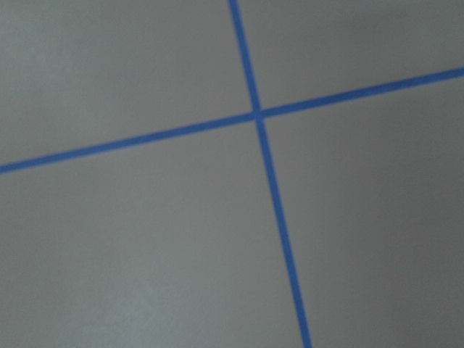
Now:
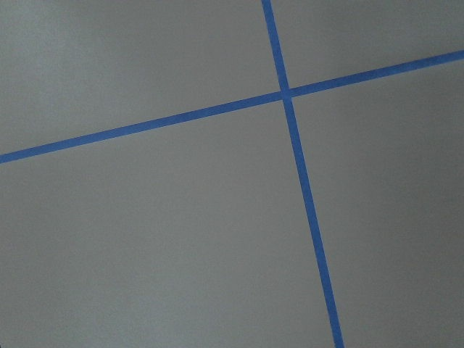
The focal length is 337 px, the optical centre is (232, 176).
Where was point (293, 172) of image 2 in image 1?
[264, 193]
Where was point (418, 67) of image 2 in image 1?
[390, 89]
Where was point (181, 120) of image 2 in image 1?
[154, 140]
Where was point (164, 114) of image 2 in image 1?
[137, 133]
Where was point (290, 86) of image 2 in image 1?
[262, 108]
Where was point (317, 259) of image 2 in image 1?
[286, 276]
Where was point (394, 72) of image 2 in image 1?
[366, 94]
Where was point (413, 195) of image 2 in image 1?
[380, 216]
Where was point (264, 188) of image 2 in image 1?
[236, 208]
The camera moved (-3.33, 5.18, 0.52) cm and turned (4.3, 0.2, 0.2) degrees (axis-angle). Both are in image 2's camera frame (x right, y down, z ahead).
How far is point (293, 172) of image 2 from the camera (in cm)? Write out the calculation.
In image 1: (264, 193)
Lens distortion: small
With the camera's turn undone = (264, 193) rotated by (-4.3, -0.2, -0.2) degrees = (263, 218)
Shift in y = 218 - 172 = 46 px
Pixels from centre = 218 - 176 = 42 px
Depth = (focal length * move down - pixels from centre * move ahead) / shift = (337 * 5.18 - 42 * 0.52) / 46 = (1745.66 - 21.84) / 46 = 1723.82 / 46 = 37.5 cm
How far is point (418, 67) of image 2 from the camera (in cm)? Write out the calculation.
In image 1: (390, 89)
Lens distortion: small
With the camera's turn undone = (390, 89) rotated by (-4.3, -0.2, -0.2) degrees = (386, 115)
Shift in y = 115 - 67 = 48 px
Pixels from centre = 115 - 176 = -61 px
Depth = (focal length * move down - pixels from centre * move ahead) / shift = (337 * 5.18 - (-61) * 0.52) / 48 = (1745.66 - (-31.72)) / 48 = 1777.38 / 48 = 37.0 cm
